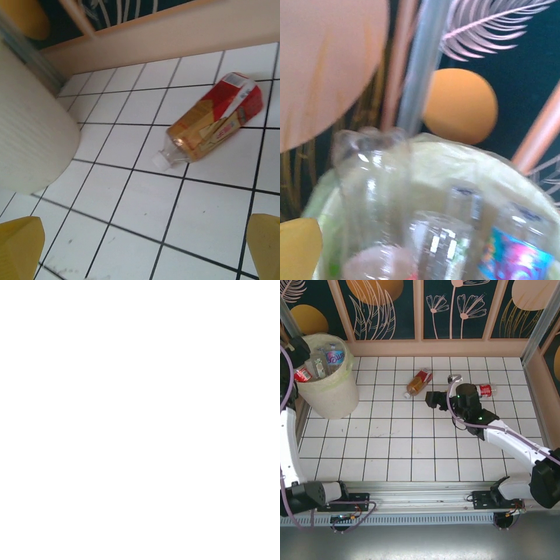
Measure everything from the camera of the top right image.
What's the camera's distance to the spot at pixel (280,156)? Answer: 12.2 inches
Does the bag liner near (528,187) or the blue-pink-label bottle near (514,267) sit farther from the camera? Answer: the bag liner
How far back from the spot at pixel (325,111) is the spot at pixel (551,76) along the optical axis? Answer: 3.0 inches
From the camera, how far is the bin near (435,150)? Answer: 13.5 inches
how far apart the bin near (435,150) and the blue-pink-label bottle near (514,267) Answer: 6.4 inches
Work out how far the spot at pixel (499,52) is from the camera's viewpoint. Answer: 17.3 inches
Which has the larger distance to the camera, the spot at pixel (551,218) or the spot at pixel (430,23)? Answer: the spot at pixel (430,23)
